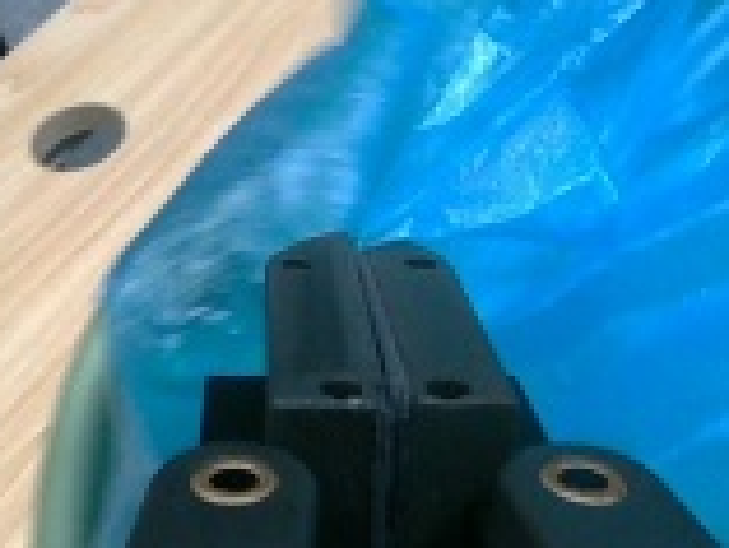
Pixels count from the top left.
**Give the depth of pixel 118,164 relative to the camera.
A. 486mm
B. 997mm
C. 2047mm**
A

**Less than 100mm from the camera: is that where pixel 280,378 is?
A. Yes
B. No**
A

**Pick the nearer of pixel 113,150 and pixel 452,285.
A. pixel 113,150
B. pixel 452,285**
B

**Which one is farther, camera-wise: pixel 81,81 or pixel 471,489?
A. pixel 81,81
B. pixel 471,489**
A

**How far does pixel 20,387 lie from the point of view of this shot?
A. 404mm
B. 884mm
C. 184mm
D. 1934mm**
A

**Give an estimate of the distance between pixel 471,489 and pixel 118,164.
A. 278mm
B. 430mm**
B

